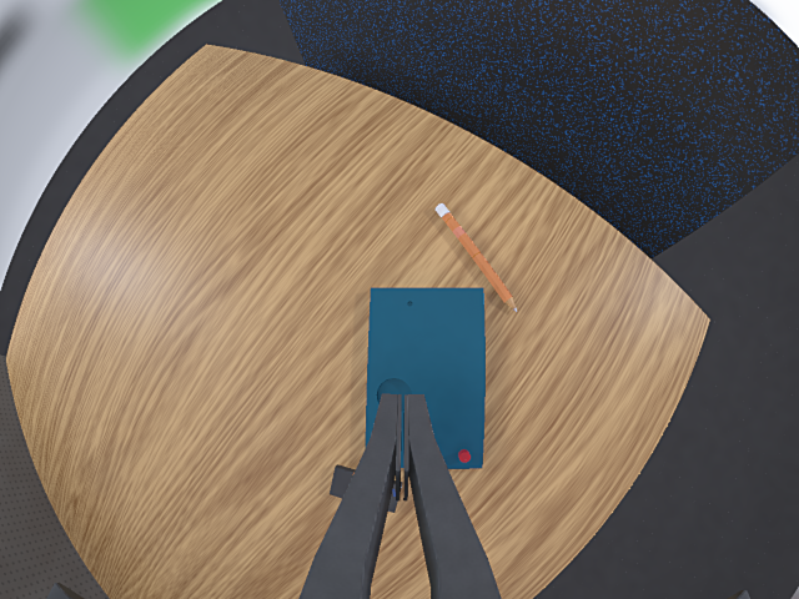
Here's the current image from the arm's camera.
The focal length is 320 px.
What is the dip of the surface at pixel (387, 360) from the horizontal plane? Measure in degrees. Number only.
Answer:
0
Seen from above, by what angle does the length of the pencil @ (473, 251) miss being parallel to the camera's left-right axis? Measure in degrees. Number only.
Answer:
58
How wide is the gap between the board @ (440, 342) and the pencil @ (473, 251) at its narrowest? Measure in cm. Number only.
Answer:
1
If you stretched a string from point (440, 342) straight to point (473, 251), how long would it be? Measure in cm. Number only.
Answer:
9
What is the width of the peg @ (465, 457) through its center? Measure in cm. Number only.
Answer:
1
